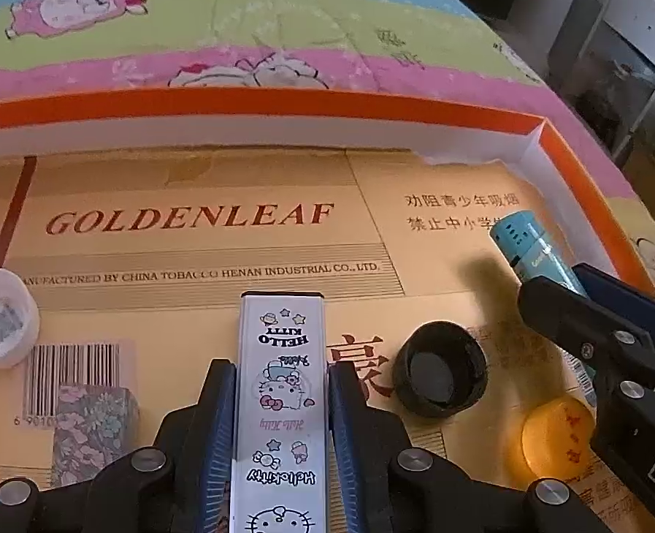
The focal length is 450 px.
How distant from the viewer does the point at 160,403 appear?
0.121m

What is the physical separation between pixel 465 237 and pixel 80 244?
15.8cm

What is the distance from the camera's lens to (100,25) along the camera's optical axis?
25.5 centimetres

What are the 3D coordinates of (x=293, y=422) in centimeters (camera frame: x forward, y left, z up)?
(11.1, 0.8, -4.0)

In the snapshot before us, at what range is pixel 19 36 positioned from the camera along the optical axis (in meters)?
0.235

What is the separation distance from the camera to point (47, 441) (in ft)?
0.343

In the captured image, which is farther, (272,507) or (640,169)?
(640,169)

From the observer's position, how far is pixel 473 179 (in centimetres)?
22.0

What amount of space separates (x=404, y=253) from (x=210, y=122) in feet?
0.322

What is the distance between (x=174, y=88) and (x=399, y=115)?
103mm

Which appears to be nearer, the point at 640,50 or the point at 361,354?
the point at 361,354

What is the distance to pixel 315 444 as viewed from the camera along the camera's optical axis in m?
0.108

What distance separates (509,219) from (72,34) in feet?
0.959

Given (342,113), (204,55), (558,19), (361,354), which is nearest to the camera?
(361,354)

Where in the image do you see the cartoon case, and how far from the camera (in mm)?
[282,425], 110 mm

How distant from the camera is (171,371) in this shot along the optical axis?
0.127 m

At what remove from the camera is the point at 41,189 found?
15.9 cm

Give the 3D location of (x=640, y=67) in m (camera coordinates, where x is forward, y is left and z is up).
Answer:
(1.046, -0.986, 0.597)
